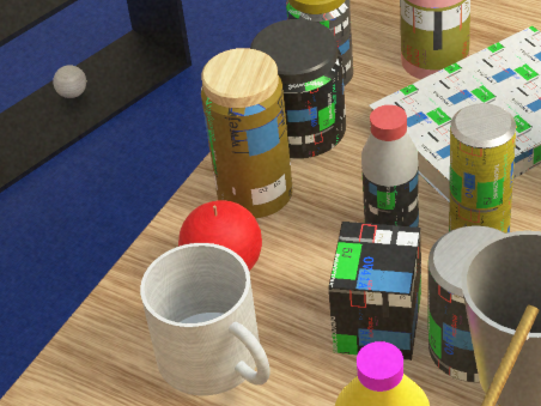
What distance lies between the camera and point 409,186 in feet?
3.651

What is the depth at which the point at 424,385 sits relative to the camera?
41.85 inches

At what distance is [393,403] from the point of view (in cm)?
86.4

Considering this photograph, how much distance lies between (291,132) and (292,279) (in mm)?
150

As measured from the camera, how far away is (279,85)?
1.131m

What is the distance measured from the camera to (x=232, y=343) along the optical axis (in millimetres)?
1041

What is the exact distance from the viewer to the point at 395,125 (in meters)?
1.074

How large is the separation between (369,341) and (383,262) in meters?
0.071

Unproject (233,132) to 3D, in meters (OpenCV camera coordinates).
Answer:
(-0.031, -0.060, 1.125)

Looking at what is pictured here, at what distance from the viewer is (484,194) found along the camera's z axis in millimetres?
1097

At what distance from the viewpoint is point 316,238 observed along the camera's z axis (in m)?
1.183

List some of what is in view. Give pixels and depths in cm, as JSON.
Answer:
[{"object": "jar", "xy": [308, 83], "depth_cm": 119.0}, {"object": "cup", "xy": [504, 298], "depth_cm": 78.7}]

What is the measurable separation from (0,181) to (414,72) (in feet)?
3.451

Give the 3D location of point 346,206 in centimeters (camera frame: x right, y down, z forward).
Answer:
(6.9, 0.3, 120.8)
